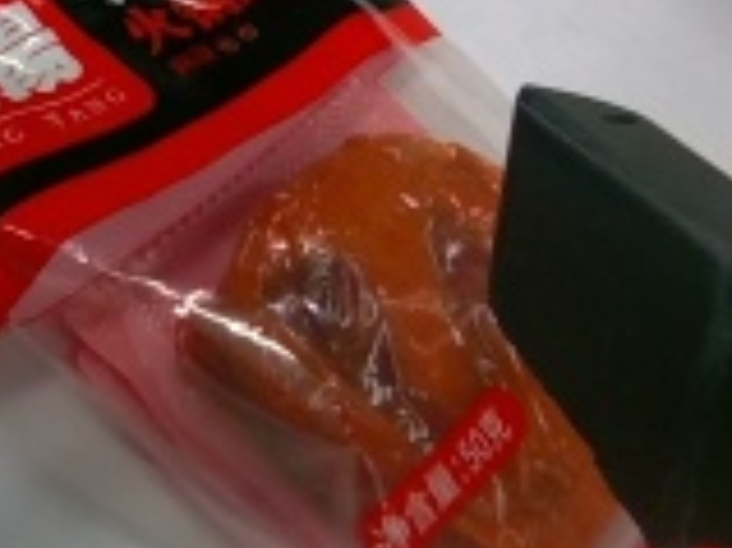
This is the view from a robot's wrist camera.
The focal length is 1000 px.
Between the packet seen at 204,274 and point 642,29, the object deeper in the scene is point 642,29.
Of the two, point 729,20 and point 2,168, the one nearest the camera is point 2,168.
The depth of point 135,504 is 127 millimetres.
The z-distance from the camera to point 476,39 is 197 millimetres.
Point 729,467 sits 86 millimetres from the camera.
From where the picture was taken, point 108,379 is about 126 millimetres away.
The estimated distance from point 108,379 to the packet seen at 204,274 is 18 millimetres.
